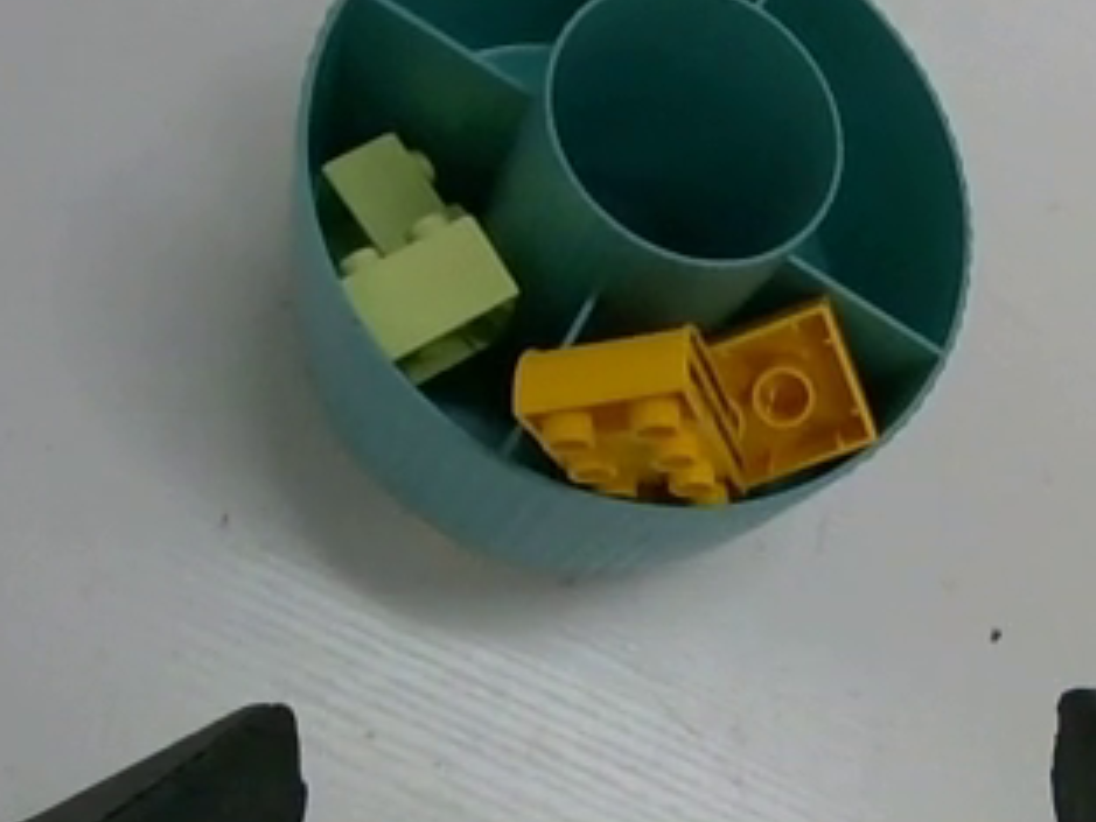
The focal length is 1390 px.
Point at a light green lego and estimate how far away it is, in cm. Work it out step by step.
Position in the image: (432, 302)
Edge pixels: (370, 328), (498, 256)
Size in the image = √((498 - 370)² + (328 - 256)²) = 147 px
Actual size ≈ 3.0 cm
Depth = focal length × actual size / size in the image = 1390 × 3.0 / 147 = 28.4 cm
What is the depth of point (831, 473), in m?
0.293
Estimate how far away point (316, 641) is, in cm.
34.2
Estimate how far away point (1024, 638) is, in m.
0.412
